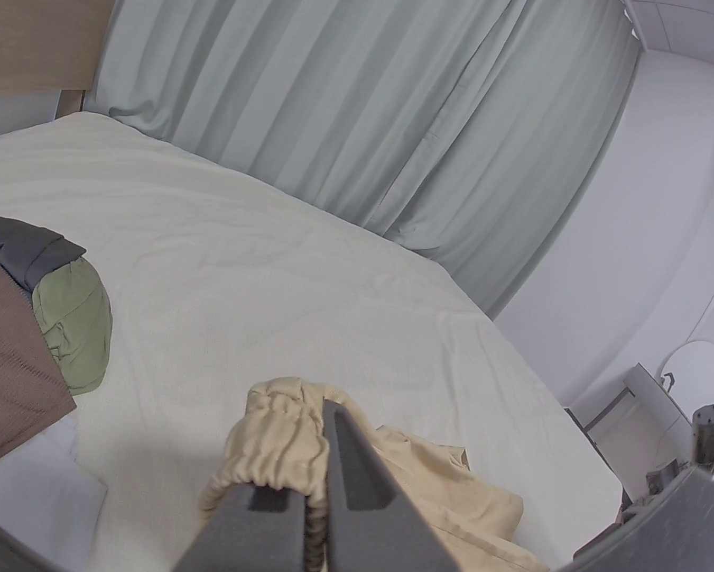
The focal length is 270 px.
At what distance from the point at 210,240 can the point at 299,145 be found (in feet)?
2.441

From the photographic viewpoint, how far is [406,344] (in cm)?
60.6

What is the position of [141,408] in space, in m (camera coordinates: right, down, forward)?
(-0.196, 0.121, 0.198)

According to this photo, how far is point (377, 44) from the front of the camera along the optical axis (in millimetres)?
879

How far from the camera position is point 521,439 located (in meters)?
0.533

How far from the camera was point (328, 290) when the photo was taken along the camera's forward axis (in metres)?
0.599

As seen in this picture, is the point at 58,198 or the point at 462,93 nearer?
the point at 58,198

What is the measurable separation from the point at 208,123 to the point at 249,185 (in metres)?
0.341

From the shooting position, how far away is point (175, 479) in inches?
6.81

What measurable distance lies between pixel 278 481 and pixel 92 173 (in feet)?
2.260

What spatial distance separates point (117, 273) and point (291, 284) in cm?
31.5

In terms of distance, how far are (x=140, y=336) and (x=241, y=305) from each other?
0.536 ft

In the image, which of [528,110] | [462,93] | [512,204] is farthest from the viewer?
[512,204]

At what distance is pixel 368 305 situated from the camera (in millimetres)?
655

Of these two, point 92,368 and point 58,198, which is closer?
point 92,368

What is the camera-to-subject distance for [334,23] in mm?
781

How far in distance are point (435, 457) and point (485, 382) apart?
19.31 inches

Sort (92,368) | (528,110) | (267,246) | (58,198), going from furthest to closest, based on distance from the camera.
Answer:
(528,110) > (267,246) > (58,198) > (92,368)

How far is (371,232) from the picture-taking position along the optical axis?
4.565ft

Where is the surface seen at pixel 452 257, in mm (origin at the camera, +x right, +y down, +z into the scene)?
(582, -167, 1654)

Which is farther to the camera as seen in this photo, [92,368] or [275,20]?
[275,20]

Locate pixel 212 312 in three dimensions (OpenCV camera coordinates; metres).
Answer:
(-0.200, 0.041, 0.348)

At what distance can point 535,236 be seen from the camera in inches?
69.11
